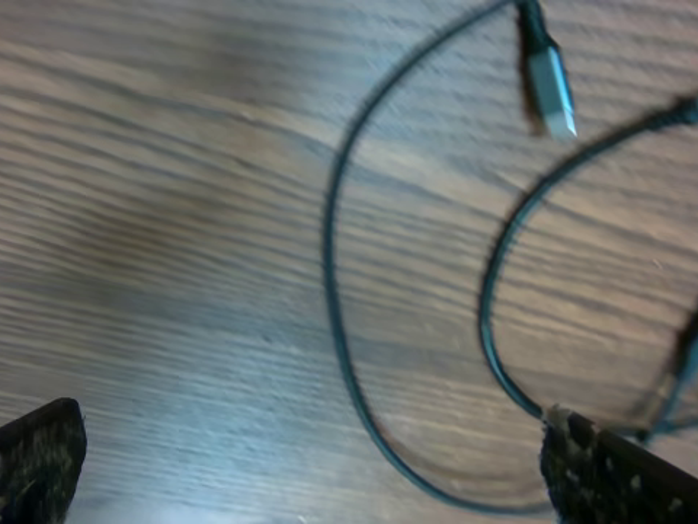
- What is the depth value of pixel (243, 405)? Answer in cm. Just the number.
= 18.4
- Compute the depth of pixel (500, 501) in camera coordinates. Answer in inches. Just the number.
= 8.5
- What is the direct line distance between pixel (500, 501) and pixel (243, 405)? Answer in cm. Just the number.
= 12.5
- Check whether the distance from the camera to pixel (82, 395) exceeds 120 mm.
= yes
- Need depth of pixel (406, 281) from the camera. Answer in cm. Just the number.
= 18.1
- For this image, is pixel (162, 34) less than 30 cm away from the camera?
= yes
